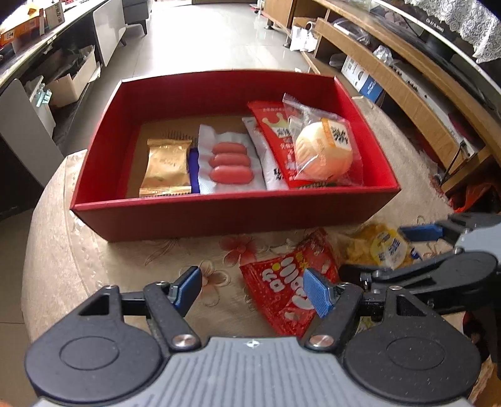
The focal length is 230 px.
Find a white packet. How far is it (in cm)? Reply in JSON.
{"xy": [207, 136], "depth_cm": 24.0}
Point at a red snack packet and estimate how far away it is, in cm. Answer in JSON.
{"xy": [274, 281], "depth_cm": 18.6}
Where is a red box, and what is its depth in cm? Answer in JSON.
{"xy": [117, 218], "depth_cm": 15.8}
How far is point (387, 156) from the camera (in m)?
0.290
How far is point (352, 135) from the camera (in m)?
0.212
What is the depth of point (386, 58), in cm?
41.4
